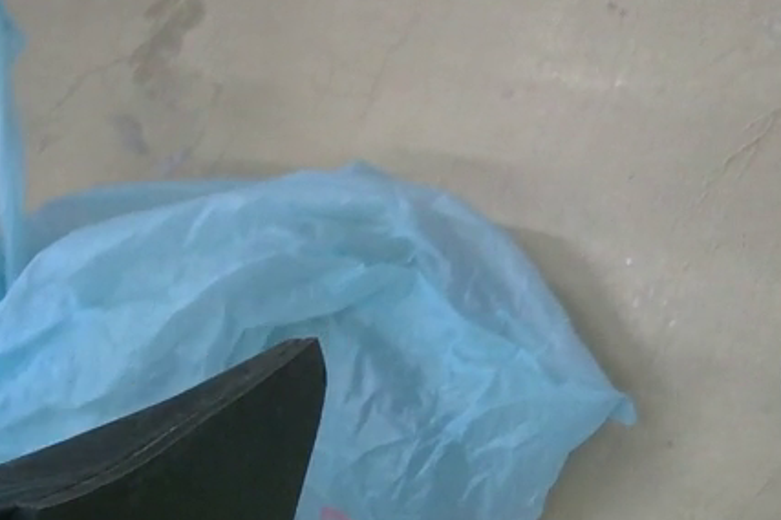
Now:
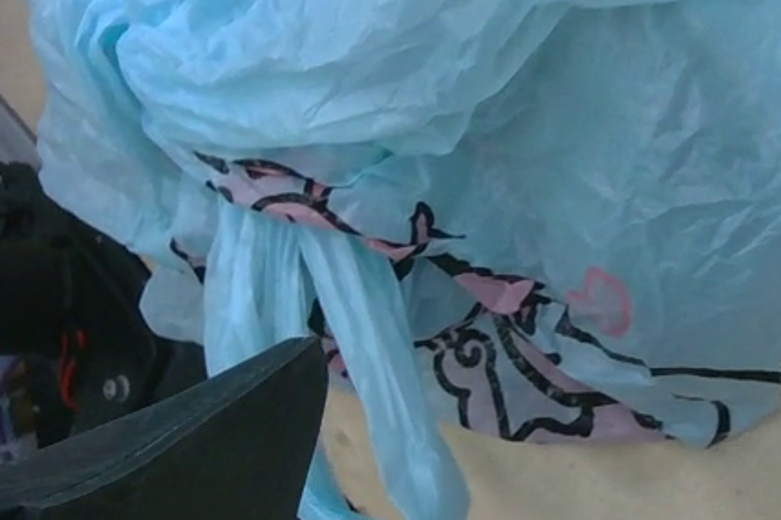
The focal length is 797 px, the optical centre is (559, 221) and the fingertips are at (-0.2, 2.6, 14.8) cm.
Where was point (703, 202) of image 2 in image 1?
[385, 443]
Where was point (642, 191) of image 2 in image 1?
[343, 444]
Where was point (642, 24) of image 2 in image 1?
[328, 326]
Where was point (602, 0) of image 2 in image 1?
[292, 318]
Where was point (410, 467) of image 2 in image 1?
out of view
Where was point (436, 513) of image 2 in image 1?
out of view
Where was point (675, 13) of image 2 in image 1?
[350, 315]
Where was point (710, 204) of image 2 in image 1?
[391, 443]
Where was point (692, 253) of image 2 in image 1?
[385, 482]
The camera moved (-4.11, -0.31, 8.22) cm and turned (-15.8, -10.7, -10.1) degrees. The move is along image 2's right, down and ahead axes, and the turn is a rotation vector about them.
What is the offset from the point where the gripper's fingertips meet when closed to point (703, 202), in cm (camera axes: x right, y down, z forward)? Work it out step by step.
Same point in image 1: (385, 443)
Lens distortion: small
Without the rotation = (385, 443) rotated by (15.8, 10.7, 10.1) degrees = (525, 197)
Parallax in x = 525 − 703 = -178 px
Pixels from centre = 525 − 559 = -34 px
Depth = (focal length × move right − pixels from centre × move ahead) / parallax = (797 × (-4.11) − (-34) × 8.22) / (-178) = (-3275.67 − (-279.48)) / (-178) = -2996.19 / (-178) = 16.8 cm
Right of the camera = (x − centre x) × depth / focal length = (703 − 559) × 16.8 / 797 = 3.0 cm
Down from the camera = (y − centre y) × depth / focal length = (202 − 221) × 16.8 / 797 = -0.4 cm
From the fingertips = (right, down, depth) − fingertips = (3.0, -0.4, 16.8) − (-0.2, 2.6, 14.8) = (3.2, -3.0, 2.0) cm
Between the fingers? no
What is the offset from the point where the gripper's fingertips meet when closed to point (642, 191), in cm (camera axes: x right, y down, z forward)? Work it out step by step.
Same point in image 1: (343, 444)
Lens distortion: small
Without the rotation = (343, 444) rotated by (15.8, 10.7, 10.1) degrees = (487, 190)
Parallax in x = 487 − 642 = -155 px
Pixels from centre = 487 − 559 = -72 px
Depth = (focal length × move right − pixels from centre × move ahead) / parallax = (797 × (-4.11) − (-72) × 8.22) / (-155) = (-3275.67 − (-591.84)) / (-155) = -2683.83 / (-155) = 17.3 cm
Right of the camera = (x − centre x) × depth / focal length = (642 − 559) × 17.3 / 797 = 1.8 cm
Down from the camera = (y − centre y) × depth / focal length = (191 − 221) × 17.3 / 797 = -0.7 cm
From the fingertips = (right, down, depth) − fingertips = (1.8, -0.7, 17.3) − (-0.2, 2.6, 14.8) = (2.0, -3.3, 2.5) cm
Between the fingers? no
